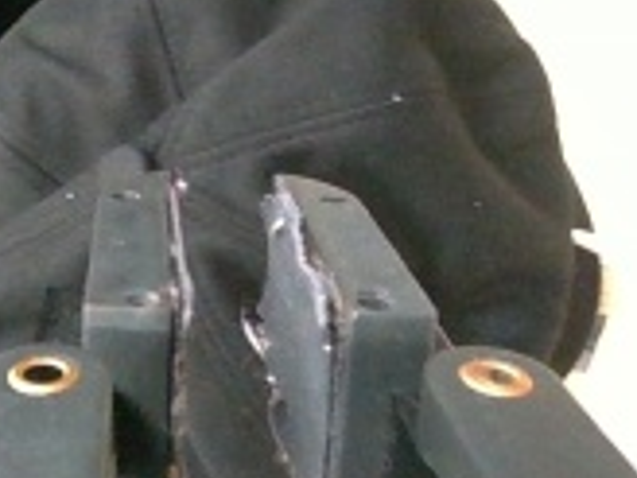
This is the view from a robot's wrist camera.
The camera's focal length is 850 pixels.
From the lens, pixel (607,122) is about 41.8 centimeters away.
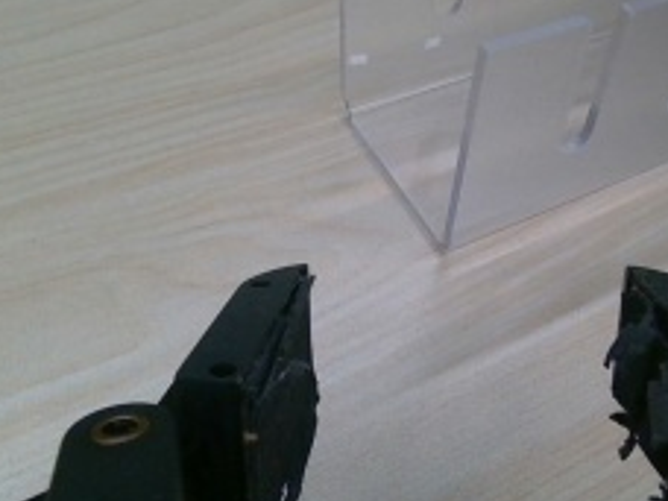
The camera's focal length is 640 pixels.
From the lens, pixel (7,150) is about 21.2 centimeters away.
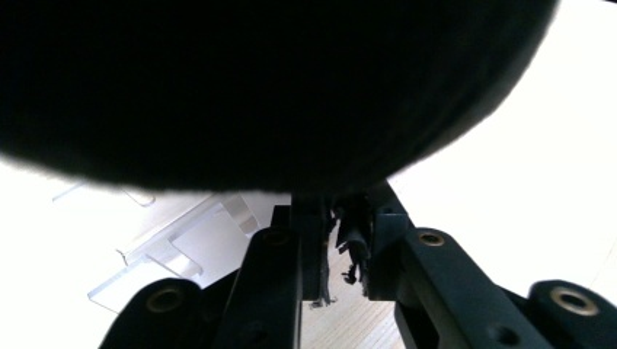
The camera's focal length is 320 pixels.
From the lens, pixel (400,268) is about 7.8 centimeters away.
